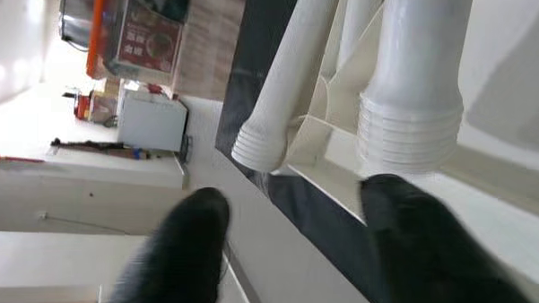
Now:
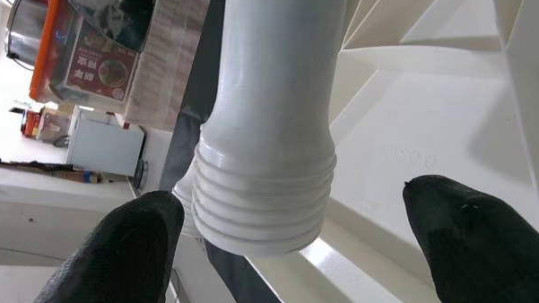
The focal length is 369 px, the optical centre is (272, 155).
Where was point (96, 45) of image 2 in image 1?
[142, 20]
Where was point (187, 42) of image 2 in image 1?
[228, 10]
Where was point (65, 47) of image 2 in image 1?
[115, 25]
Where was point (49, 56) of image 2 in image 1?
[101, 34]
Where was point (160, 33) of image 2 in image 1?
[202, 3]
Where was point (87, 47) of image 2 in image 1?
[134, 22]
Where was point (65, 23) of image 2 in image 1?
[112, 1]
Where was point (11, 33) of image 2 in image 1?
[63, 17]
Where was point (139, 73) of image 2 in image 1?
[184, 44]
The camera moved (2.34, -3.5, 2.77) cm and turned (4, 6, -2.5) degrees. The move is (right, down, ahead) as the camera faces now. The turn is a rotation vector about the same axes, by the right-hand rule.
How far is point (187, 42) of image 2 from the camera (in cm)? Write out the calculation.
In image 1: (228, 10)
Lens distortion: small
Corrected for the turn = (228, 10) rotated by (-4, -6, 2.5) degrees = (196, 34)
Disparity in x = 196 - 187 = 9 px, too small to triangulate
Depth by eye ≈ 125.7 cm
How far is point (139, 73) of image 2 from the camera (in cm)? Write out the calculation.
In image 1: (184, 44)
Lens distortion: small
Corrected for the turn = (184, 44) rotated by (-4, -6, 2.5) degrees = (149, 64)
Disparity in x = 149 - 139 = 10 px
Pixels from centre = 149 - 272 = -123 px
Depth = (focal length × move right - pixels from centre × move ahead) / disparity = (369 × 2.34 - (-123) × 2.77) / 10 = (863.46 - (-340.71)) / 10 = 1204.17 / 10 = 120.4 cm
